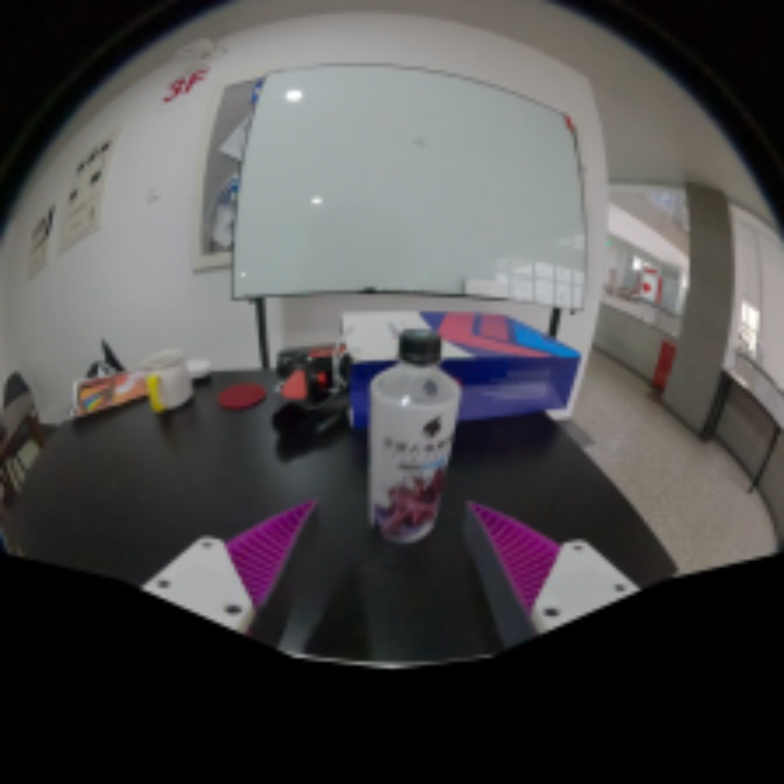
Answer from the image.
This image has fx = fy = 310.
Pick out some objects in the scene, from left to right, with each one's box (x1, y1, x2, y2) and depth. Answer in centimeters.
white mug: [140, 350, 192, 413]; 41.1 cm
red round coaster: [217, 382, 266, 410]; 48.4 cm
whiteboard: [234, 66, 584, 308]; 74.0 cm
black and red device: [276, 343, 350, 406]; 48.5 cm
colorful small box: [343, 312, 581, 427]; 44.8 cm
clear plastic bottle: [371, 329, 462, 542]; 20.0 cm

